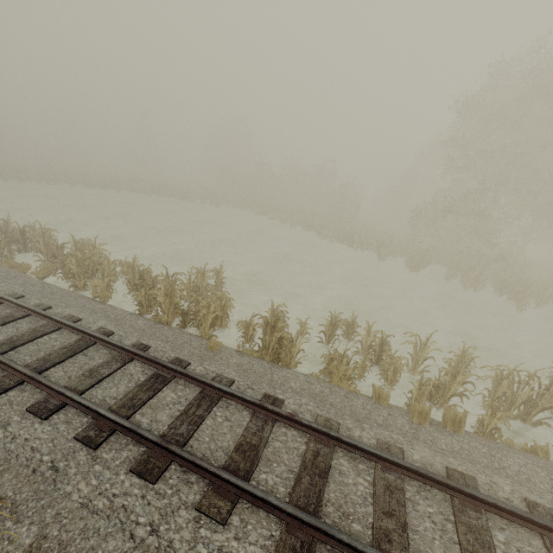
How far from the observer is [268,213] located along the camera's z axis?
112ft

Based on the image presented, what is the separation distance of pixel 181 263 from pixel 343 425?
13265 mm

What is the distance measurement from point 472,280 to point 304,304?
11.3m

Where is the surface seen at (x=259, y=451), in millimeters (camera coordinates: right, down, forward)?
(-296, 3073, 4855)

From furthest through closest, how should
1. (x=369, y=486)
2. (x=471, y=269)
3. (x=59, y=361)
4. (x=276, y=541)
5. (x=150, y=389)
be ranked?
(x=471, y=269) > (x=59, y=361) > (x=150, y=389) > (x=369, y=486) > (x=276, y=541)

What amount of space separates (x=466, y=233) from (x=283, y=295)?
1552 cm

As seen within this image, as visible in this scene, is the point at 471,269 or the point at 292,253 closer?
the point at 471,269

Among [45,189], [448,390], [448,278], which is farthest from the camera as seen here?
[45,189]

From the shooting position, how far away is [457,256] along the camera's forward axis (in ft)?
60.9

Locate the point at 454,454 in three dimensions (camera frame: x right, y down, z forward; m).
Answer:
(3.54, 3.55, 5.51)

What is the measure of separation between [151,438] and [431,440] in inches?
218

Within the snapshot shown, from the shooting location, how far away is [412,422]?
6168mm

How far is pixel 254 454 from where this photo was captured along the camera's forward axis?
4785mm

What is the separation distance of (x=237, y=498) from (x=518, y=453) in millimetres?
6032

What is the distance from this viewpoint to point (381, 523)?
4078mm

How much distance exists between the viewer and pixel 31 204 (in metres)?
25.0

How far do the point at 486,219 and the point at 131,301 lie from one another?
67.8 feet

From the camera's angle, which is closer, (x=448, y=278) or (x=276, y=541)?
(x=276, y=541)

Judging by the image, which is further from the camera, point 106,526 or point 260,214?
point 260,214

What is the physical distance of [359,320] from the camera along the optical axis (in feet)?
40.9

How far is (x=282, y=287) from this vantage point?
1487 centimetres
